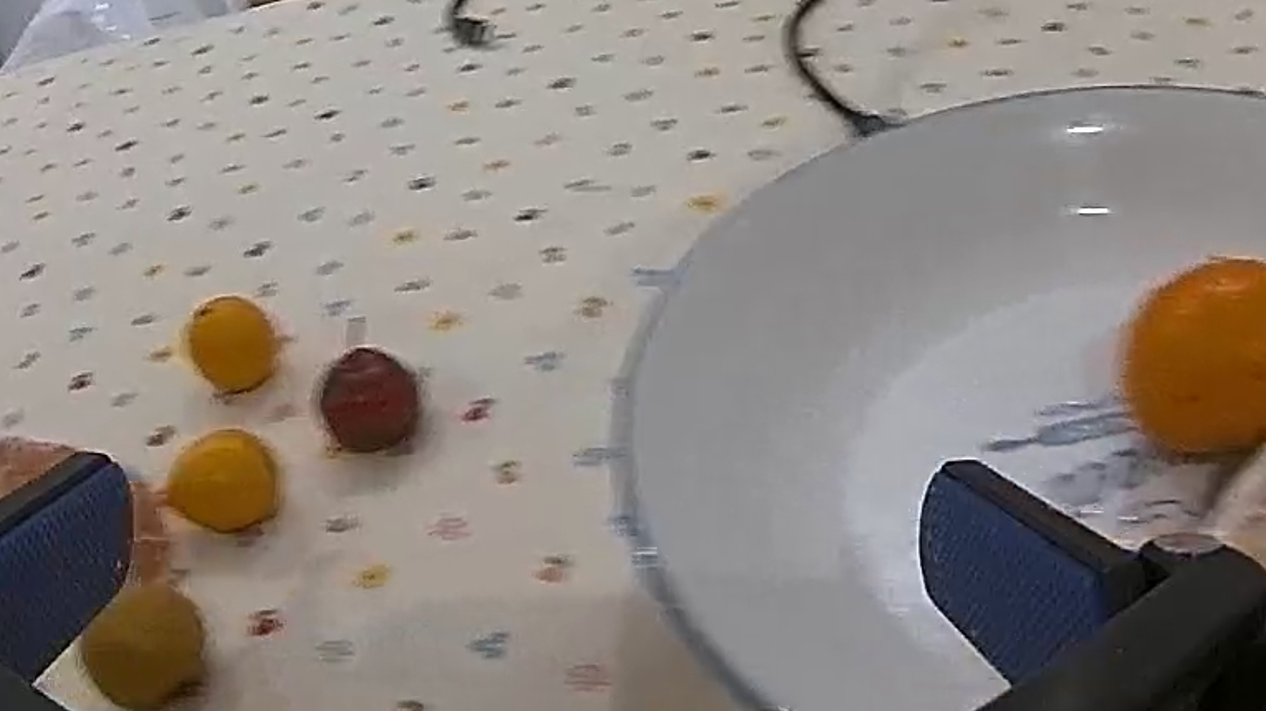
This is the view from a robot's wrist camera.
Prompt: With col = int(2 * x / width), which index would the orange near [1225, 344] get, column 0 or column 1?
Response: Column 1.

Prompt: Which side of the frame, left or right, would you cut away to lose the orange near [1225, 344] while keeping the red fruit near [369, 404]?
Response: Right.

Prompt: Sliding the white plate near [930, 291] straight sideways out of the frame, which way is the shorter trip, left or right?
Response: Right.

